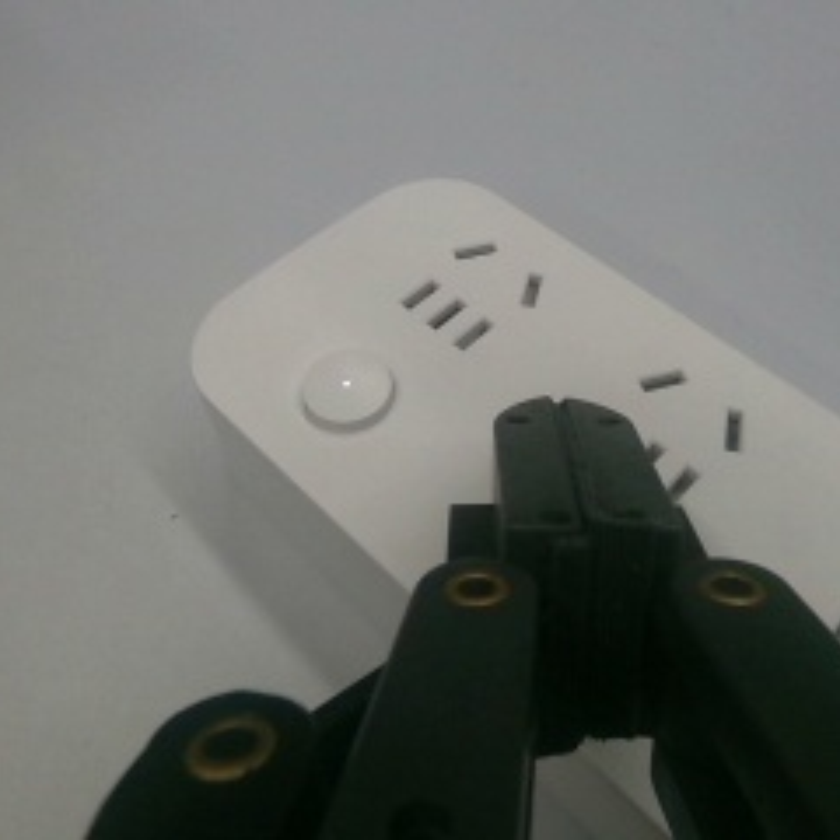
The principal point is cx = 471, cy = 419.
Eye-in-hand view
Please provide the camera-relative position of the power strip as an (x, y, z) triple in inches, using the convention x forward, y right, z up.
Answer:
[4.6, 1.9, -0.3]
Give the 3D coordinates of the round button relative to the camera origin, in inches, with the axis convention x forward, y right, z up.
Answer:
[4.9, -0.8, 0.2]
